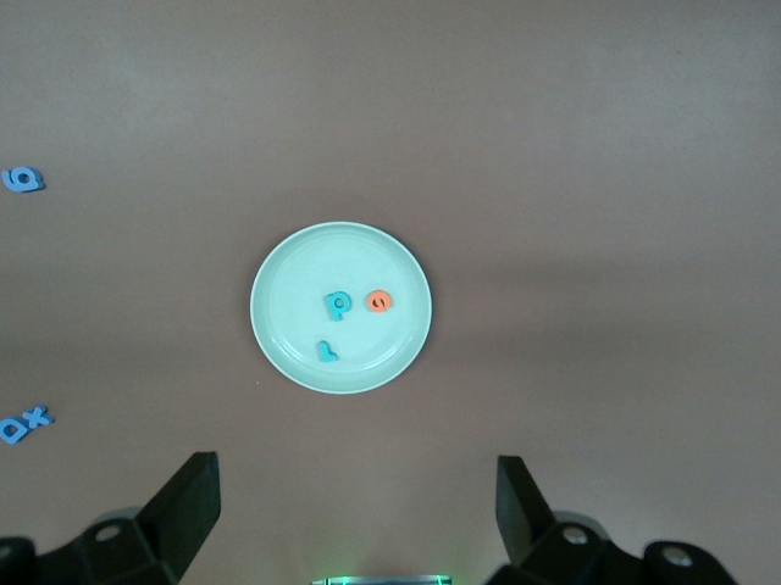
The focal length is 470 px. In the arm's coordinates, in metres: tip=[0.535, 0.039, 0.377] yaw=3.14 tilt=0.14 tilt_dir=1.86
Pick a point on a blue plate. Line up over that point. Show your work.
Blue plate: at (339, 301)
Going straight down, the gripper lands at: (366, 266)
Gap right in the picture ≈ -0.032 m
Gap up in the picture ≈ -0.039 m
Picture right, in the arm's axes = (cos(yaw), sin(yaw)) = (cos(3.14), sin(3.14)) = (-1.000, 0.002)
Picture up, in the arm's axes = (-sin(yaw), cos(yaw)) = (-0.002, -1.000)
Move = gap right * picture right + gap up * picture up = -0.032 * (-1.000, 0.002) + (-0.039) * (-0.002, -1.000) = (0.032, 0.039) m
New position = tip + move = (0.535, 0.039) + (0.032, 0.039) = (0.567, 0.078) m
Length of the move = sqrt(0.032^2 + 0.039^2) = 0.050 m
Lined up already (within 0.02 m)? 0.050 >= 0.02, so no
